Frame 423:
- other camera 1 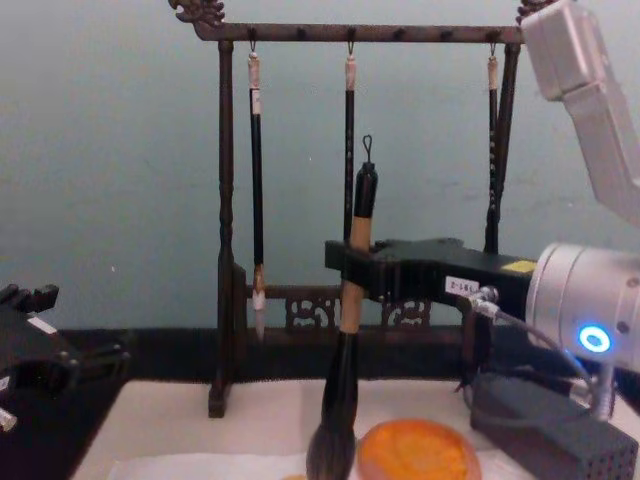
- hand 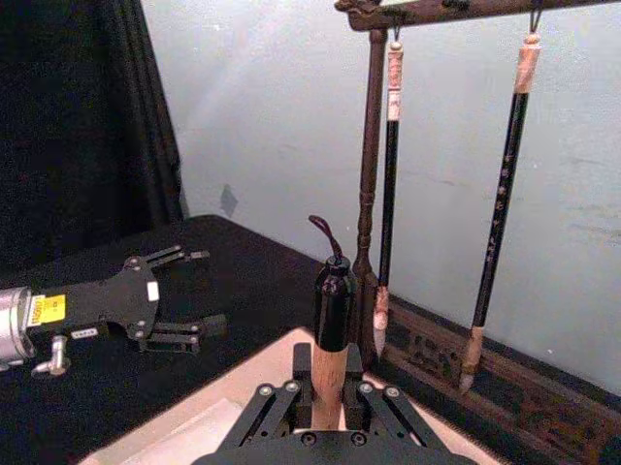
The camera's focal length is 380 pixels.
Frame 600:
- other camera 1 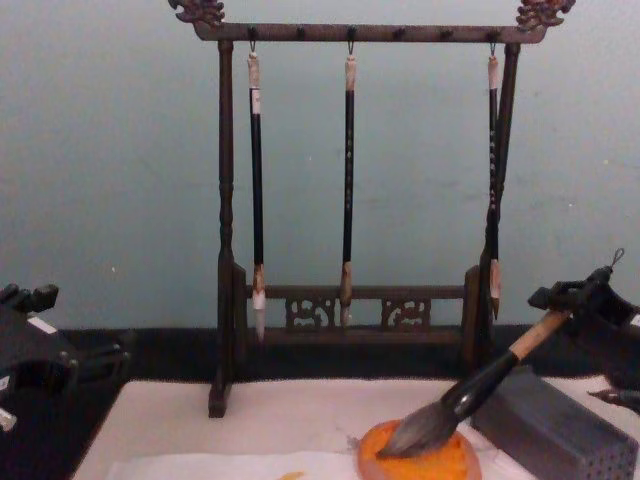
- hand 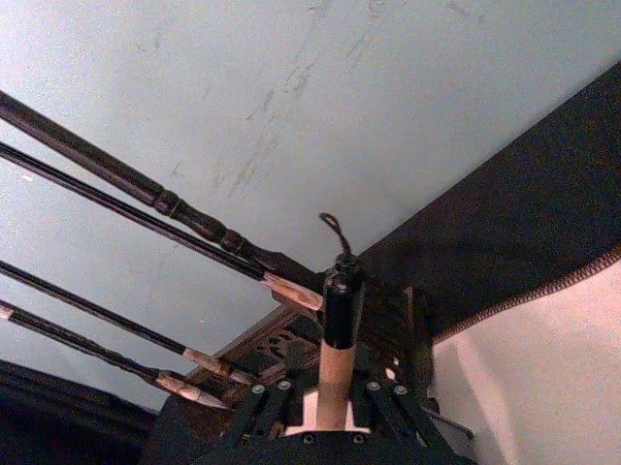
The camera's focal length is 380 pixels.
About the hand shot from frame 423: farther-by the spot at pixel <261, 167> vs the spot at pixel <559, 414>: 0.436 meters
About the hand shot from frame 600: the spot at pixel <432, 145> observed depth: 0.335 meters
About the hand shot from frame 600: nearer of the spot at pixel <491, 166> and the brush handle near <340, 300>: the brush handle near <340, 300>
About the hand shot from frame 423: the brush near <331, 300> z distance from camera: 0.149 meters
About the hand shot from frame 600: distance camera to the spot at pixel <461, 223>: 0.311 meters
